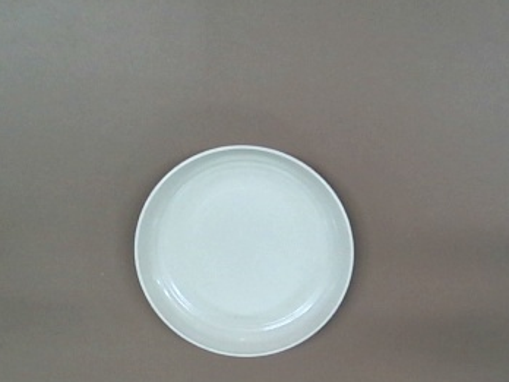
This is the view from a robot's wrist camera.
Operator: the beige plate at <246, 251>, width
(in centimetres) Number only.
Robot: 20.0
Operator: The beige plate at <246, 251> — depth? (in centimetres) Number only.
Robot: 53.6
